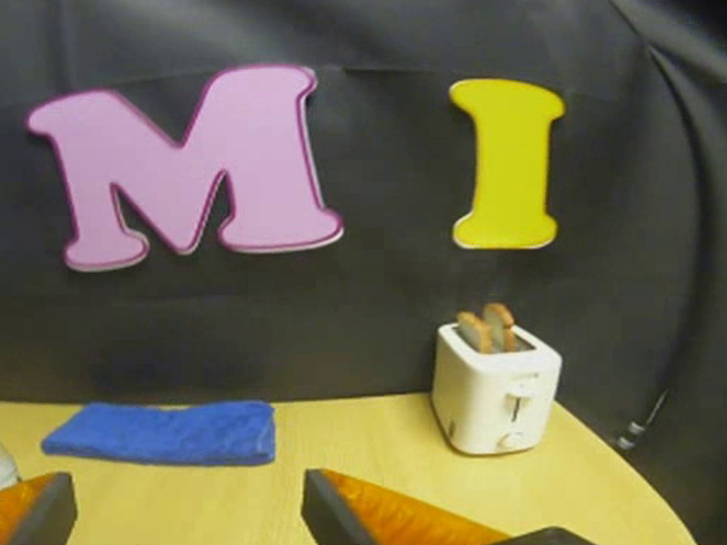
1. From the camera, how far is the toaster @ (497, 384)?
~20.3 inches
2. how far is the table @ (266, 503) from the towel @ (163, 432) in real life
~8.2 inches
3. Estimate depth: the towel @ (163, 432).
~21.6 inches
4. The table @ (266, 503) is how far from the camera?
~17.6 inches
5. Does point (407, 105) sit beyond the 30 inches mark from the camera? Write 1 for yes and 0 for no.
0
